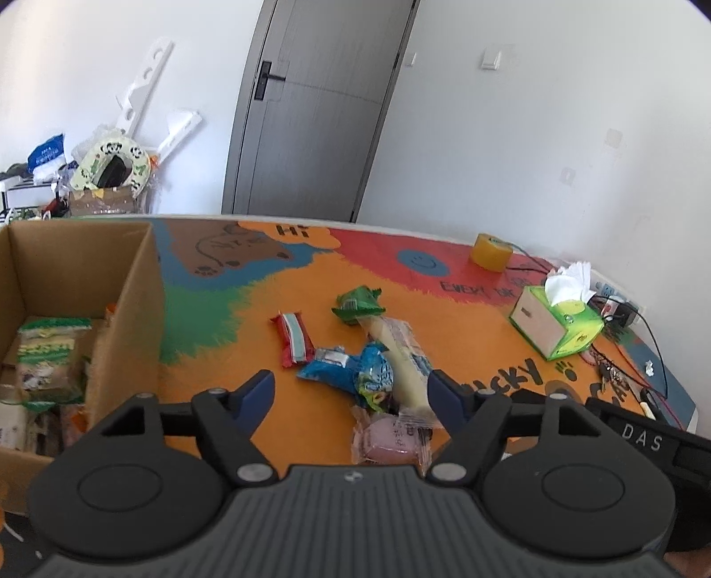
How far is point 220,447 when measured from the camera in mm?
67

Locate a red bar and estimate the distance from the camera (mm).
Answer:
(291,337), 281 mm

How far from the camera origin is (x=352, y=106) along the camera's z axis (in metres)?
1.70

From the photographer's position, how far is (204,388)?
0.23 m

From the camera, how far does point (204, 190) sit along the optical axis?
66.33 inches

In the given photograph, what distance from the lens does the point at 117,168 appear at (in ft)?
3.94

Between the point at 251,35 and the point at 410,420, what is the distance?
1876 millimetres

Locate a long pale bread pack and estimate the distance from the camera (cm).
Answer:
(400,355), 27.0 cm

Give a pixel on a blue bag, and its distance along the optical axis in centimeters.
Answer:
(355, 369), 24.8 centimeters

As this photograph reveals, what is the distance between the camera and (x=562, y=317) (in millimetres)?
362

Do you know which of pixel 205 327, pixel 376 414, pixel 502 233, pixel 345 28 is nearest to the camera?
pixel 376 414

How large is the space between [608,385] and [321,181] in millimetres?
1855

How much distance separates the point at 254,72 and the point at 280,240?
1.50m

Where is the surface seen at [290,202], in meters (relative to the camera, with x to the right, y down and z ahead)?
(-0.378, -0.575, 1.939)

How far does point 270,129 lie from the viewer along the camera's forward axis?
5.342 feet

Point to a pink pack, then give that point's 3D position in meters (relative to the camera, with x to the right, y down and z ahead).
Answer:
(393, 439), at (0.028, 0.097, 0.211)

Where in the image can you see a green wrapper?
(357,305)

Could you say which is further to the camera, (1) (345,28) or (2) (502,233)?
(1) (345,28)

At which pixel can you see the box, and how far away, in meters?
(89, 284), 0.216 meters

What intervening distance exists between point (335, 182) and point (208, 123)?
852 mm

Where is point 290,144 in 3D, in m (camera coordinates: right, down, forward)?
(-0.353, -0.868, 1.722)

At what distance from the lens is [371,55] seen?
1530 mm

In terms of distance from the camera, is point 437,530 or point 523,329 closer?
point 437,530
